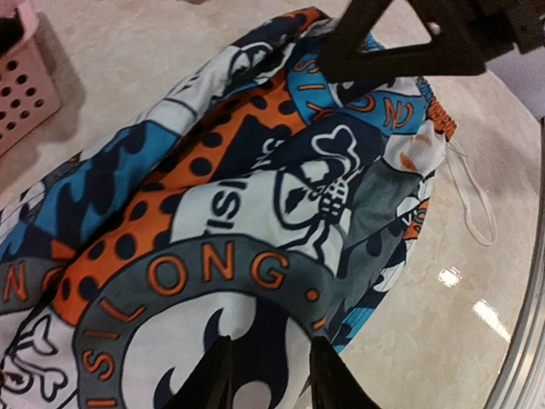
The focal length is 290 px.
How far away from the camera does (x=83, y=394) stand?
10.7cm

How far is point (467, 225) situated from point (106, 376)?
296 millimetres

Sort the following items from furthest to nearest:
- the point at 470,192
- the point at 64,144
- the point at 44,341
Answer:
1. the point at 470,192
2. the point at 64,144
3. the point at 44,341

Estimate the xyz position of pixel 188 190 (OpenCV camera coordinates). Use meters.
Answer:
(-0.038, -0.005, 0.130)

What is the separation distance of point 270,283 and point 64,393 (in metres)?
0.133

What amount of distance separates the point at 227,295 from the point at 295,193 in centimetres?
6.0

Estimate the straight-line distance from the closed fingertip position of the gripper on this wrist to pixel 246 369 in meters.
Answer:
0.041

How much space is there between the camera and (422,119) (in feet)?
0.635

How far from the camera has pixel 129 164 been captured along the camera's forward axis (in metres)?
0.130

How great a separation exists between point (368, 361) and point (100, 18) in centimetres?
40.5

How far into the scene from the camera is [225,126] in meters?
0.171

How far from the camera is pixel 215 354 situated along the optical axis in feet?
0.253

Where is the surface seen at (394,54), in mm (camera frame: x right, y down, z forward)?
(54, -64, 108)

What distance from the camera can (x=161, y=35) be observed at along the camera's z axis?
0.236 meters

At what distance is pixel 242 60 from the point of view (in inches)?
6.15

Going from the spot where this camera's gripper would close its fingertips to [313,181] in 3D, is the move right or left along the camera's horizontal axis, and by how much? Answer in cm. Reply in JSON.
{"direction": "right", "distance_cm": 2.0}

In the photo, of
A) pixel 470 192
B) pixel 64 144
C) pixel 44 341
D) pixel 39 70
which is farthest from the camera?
pixel 470 192

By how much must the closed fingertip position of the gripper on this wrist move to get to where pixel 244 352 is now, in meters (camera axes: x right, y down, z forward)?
(-0.013, 0.020, 0.033)

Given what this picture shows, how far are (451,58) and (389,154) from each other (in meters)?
0.114

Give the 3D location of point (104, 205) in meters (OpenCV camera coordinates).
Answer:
(-0.082, 0.003, 0.128)

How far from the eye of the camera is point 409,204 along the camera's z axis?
0.676 ft

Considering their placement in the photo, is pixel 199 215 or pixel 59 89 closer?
pixel 199 215

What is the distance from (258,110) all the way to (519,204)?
0.309 meters

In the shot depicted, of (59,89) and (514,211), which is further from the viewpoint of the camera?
(514,211)

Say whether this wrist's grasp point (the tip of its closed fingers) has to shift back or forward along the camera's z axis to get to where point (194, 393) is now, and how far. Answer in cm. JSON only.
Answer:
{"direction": "back", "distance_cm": 3.4}

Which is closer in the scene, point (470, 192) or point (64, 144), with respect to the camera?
point (64, 144)

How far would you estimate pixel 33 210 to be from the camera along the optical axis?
0.407 feet
